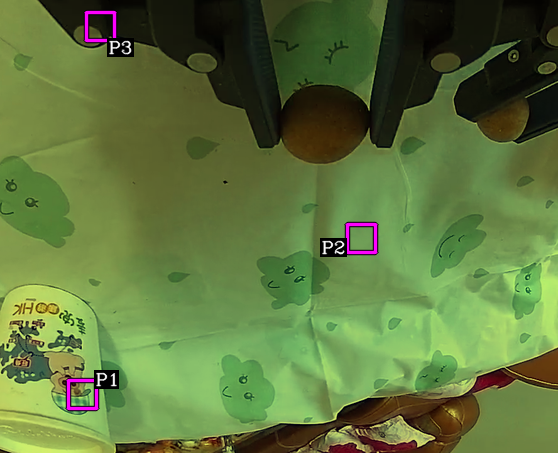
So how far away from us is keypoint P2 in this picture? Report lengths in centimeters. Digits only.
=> 22.7
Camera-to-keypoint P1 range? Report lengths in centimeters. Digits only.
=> 18.5
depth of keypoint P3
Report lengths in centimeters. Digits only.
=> 6.7
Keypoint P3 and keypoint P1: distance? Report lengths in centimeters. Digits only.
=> 19.5
